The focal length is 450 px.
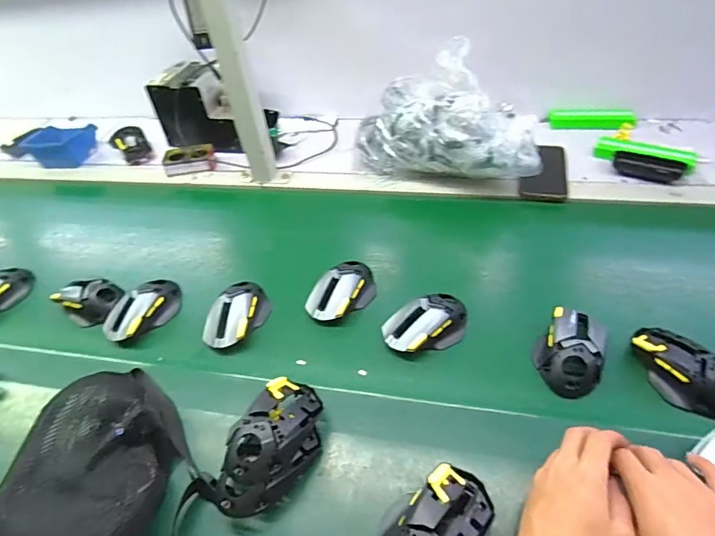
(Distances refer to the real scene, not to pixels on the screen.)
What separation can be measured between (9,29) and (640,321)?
1.588 meters

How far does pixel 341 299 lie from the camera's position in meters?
0.597

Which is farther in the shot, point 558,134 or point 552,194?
point 558,134

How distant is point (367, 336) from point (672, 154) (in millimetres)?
600

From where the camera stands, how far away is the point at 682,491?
34.6 cm

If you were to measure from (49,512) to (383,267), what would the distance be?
0.705 m

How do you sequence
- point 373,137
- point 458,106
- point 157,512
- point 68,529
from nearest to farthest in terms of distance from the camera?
point 68,529, point 157,512, point 458,106, point 373,137

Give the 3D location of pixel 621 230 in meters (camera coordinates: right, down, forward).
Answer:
(0.428, -0.062, 0.733)

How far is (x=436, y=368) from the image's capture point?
55.7cm

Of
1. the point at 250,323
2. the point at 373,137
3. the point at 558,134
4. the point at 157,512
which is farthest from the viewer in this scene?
the point at 558,134

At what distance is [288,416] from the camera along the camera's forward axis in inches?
17.91

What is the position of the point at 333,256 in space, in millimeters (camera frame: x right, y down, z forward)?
(-54, -25, 998)

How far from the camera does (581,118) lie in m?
0.876

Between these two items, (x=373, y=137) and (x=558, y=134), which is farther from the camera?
(x=558, y=134)

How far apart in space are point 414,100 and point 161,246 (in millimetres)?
486

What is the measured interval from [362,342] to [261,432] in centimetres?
18.8

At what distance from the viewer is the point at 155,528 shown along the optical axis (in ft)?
1.447

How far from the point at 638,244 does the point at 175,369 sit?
72.5 centimetres

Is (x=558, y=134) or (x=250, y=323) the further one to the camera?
(x=558, y=134)

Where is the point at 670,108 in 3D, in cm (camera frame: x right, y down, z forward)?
(104.9, -53.3, 151.2)

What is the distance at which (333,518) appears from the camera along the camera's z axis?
445 mm

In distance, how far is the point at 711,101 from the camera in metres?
1.361

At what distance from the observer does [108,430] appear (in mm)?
485
